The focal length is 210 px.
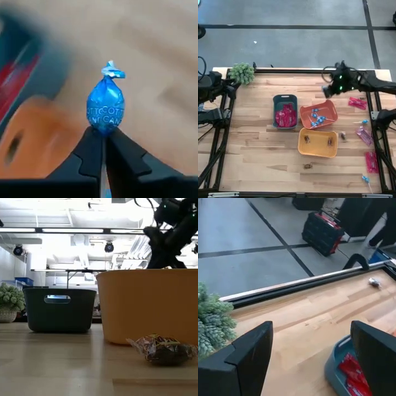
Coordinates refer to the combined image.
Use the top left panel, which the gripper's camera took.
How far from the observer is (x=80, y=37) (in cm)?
32.1

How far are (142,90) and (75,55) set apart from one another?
0.118 meters

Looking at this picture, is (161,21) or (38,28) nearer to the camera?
(161,21)

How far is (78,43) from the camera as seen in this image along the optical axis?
321mm

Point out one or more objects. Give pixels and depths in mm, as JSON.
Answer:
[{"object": "blue-headed lollipop", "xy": [104, 105], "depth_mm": 96}]

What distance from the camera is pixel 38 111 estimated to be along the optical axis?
24.9 cm

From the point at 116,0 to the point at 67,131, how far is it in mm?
202

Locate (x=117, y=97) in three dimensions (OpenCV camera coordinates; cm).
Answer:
(0.8, -0.1, 9.7)

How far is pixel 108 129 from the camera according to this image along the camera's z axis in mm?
96

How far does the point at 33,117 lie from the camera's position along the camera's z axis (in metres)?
0.248

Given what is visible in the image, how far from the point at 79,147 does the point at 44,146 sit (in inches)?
9.17

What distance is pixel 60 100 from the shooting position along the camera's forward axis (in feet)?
1.026

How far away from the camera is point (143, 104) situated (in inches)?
10.32

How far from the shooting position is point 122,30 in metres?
0.294

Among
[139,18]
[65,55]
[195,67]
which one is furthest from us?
[65,55]

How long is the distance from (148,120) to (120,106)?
166mm

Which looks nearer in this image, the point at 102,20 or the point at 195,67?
the point at 195,67

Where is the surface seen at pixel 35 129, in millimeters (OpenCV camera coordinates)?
(-82, 39, 266)
